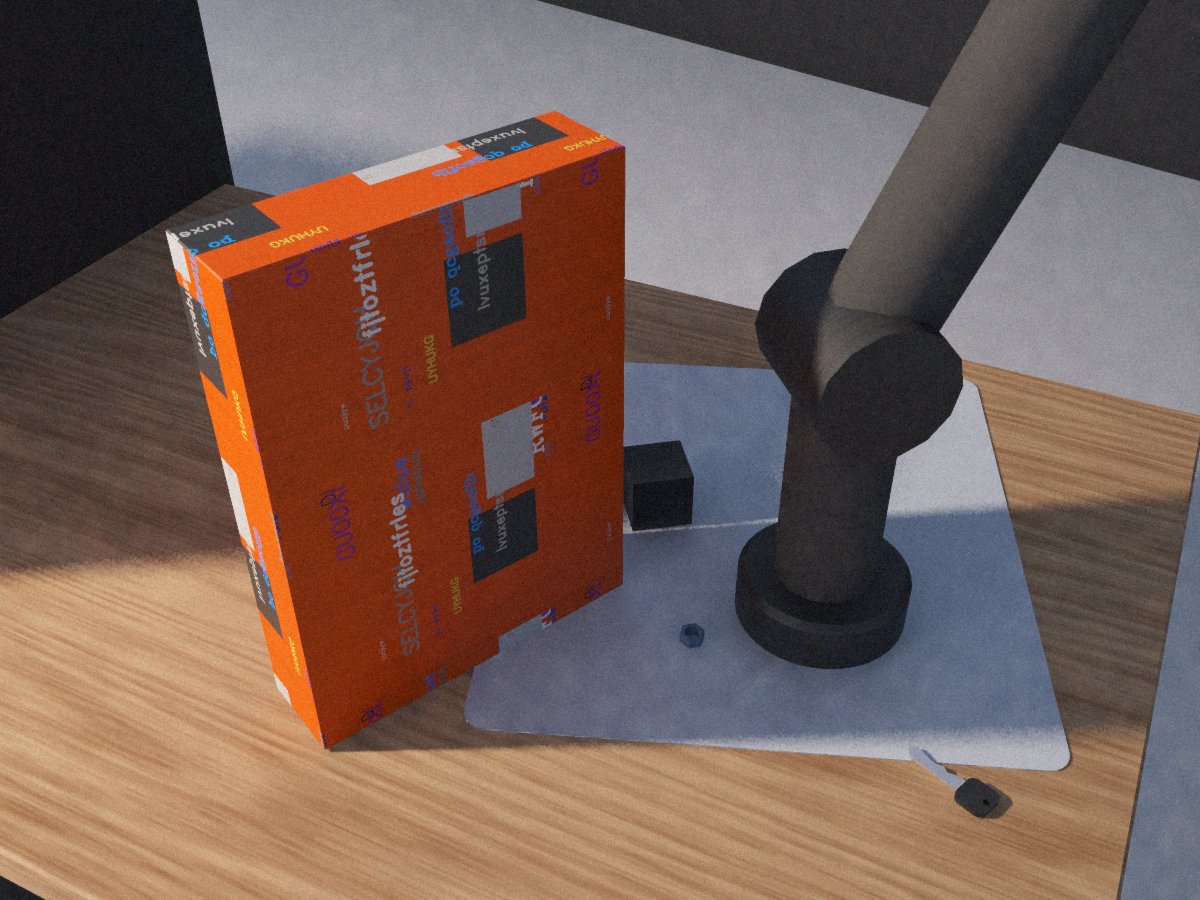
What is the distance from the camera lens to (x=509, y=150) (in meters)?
0.575

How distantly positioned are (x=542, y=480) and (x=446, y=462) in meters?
0.069

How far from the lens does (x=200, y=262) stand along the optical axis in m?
0.494

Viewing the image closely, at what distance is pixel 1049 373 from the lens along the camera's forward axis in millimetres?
2566

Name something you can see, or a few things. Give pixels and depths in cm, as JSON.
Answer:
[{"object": "nut", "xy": [691, 631], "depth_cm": 71.7}, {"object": "key", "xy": [965, 790], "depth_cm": 62.7}]

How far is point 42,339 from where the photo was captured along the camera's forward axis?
979mm

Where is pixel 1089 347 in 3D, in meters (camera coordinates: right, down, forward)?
(1.047, -0.219, 2.644)

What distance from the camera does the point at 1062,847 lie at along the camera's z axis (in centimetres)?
60.5

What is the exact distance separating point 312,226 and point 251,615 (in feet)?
0.995

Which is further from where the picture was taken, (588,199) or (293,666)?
(293,666)

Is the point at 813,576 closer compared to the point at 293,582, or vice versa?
the point at 293,582

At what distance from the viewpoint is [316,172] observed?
3362mm

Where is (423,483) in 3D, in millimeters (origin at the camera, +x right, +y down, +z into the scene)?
(-86, 16, 603)

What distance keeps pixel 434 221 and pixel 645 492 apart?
0.951ft

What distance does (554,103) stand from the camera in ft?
12.259

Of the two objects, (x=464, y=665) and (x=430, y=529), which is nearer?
(x=430, y=529)

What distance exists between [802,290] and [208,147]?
2.478 feet

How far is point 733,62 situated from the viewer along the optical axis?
400.0cm
